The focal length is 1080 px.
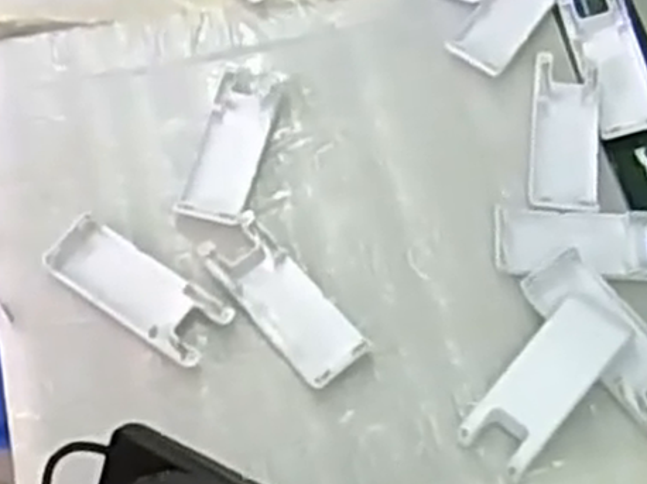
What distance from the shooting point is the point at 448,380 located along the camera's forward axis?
57.1cm

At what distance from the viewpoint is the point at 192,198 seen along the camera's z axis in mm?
611

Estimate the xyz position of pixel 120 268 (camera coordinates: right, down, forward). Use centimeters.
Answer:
(-11.2, 1.5, 59.4)

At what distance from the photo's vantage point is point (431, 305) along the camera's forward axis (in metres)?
0.59

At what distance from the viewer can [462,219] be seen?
2.001 ft

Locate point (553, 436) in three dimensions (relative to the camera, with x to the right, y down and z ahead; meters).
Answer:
(0.116, 0.099, 0.552)

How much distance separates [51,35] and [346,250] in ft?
0.78

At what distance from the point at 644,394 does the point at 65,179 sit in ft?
1.12

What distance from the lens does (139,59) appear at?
662mm

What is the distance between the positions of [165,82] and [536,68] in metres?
0.23

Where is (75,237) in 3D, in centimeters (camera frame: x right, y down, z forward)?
(-13.8, -0.2, 59.7)

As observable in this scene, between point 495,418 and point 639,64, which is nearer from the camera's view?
point 495,418

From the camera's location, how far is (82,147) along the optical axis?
2.077ft

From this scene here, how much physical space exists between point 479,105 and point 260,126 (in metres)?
0.13

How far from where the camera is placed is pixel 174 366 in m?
0.57

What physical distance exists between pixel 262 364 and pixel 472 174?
0.539 ft

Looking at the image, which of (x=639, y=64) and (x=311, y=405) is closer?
(x=311, y=405)

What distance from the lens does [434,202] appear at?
0.62 metres

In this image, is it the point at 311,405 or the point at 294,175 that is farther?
the point at 294,175

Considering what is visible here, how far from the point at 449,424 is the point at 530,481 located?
4.9 centimetres

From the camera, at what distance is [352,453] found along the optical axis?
1.836 ft
